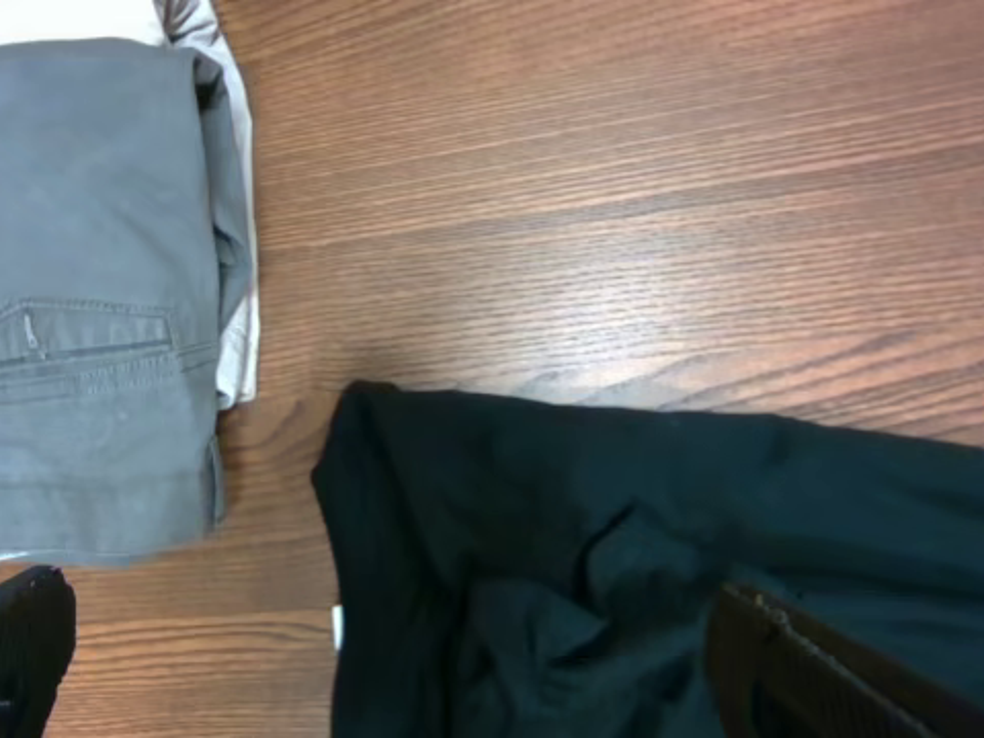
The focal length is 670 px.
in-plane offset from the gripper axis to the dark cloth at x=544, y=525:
Right by 82 mm, down by 165 mm.
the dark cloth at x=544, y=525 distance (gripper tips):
287 mm.
